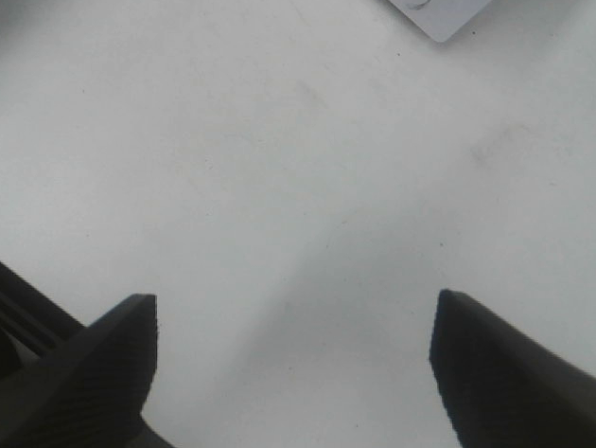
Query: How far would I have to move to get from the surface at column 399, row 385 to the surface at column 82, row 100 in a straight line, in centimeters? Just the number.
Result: 28.8
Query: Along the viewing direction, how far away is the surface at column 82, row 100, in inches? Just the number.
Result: 12.4
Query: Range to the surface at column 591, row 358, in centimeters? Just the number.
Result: 36.4
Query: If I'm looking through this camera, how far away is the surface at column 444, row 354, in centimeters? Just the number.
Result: 11.6
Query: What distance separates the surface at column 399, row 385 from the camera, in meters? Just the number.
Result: 0.331
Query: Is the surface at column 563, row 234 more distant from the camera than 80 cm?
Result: No
